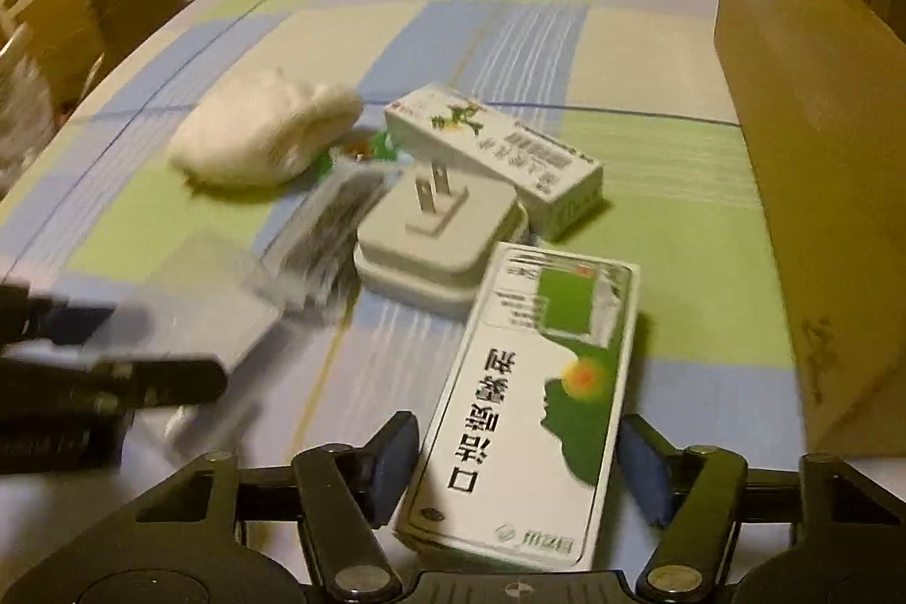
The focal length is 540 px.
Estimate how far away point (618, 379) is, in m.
0.139
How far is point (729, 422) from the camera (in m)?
0.186
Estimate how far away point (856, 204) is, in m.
0.148
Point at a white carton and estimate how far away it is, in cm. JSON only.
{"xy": [513, 469], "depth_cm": 12.4}
